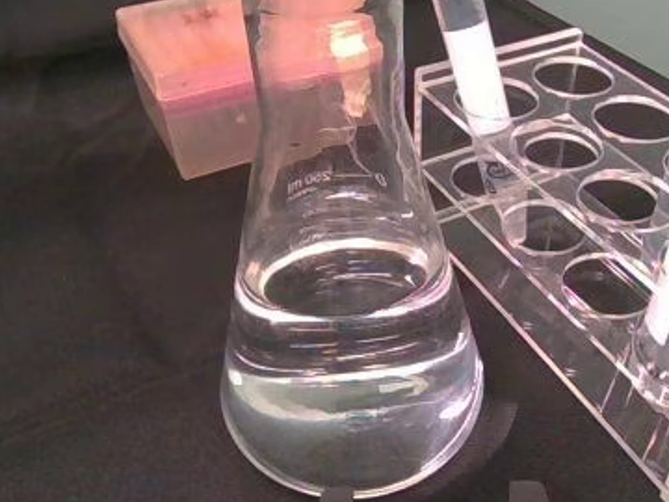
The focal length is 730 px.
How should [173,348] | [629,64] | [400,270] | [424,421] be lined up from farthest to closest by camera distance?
[629,64], [173,348], [424,421], [400,270]

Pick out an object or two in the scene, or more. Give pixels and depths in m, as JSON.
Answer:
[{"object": "black cloth table cover", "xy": [17, 352], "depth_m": 0.272}]

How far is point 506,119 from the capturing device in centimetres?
25.1

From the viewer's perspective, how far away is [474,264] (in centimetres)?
28.3

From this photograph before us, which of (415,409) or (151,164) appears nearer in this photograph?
(415,409)

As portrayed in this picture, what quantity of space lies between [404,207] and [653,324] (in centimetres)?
8.2

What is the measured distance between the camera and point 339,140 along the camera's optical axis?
0.523 feet

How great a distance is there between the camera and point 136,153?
364 millimetres

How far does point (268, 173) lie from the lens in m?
0.17

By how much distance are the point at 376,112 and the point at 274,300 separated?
57 mm

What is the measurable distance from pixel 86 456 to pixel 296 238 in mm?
113

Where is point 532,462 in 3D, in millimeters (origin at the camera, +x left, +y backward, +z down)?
(-62, -222, 66)

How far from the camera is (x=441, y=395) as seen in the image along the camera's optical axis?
208mm

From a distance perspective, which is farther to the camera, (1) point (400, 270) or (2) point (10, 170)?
(2) point (10, 170)

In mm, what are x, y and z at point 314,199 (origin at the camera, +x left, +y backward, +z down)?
(4, -171, -12)

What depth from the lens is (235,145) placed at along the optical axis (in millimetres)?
347

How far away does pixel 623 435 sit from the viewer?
22.3 centimetres

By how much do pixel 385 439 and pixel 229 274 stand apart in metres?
0.11
